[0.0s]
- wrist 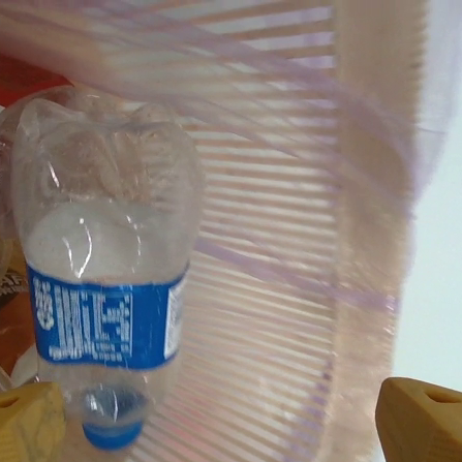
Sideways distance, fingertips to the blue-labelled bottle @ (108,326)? Left: 3.7 centimetres
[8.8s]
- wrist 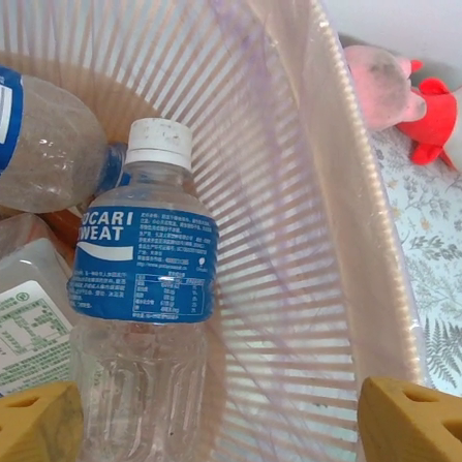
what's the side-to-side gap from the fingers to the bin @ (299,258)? Right: 2.9 centimetres
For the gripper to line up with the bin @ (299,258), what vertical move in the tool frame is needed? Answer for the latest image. Up: 0.4 centimetres
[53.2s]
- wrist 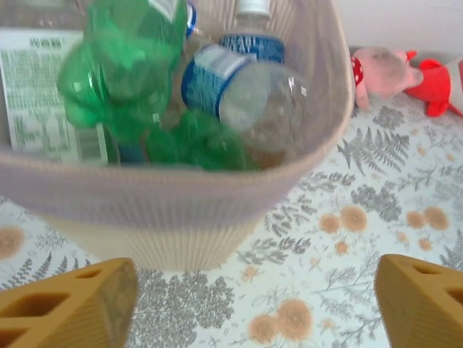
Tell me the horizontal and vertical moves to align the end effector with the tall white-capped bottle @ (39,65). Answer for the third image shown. Left: 14.2 centimetres, then up: 3.6 centimetres
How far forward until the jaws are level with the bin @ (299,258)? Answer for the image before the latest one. Approximately 6.4 centimetres
